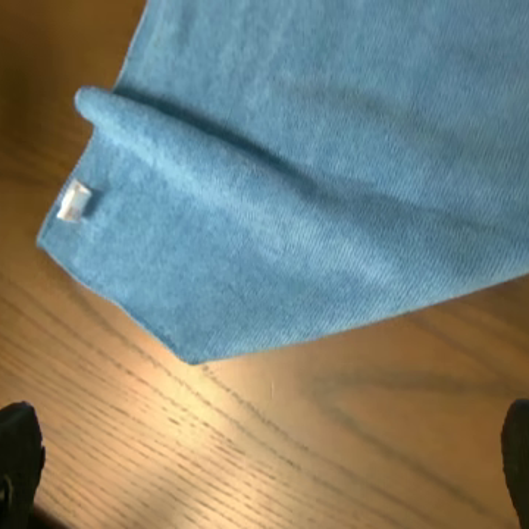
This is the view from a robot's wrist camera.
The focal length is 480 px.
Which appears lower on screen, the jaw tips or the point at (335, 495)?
the point at (335, 495)
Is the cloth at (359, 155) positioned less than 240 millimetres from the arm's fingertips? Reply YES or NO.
YES
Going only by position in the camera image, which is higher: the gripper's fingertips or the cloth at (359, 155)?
the cloth at (359, 155)
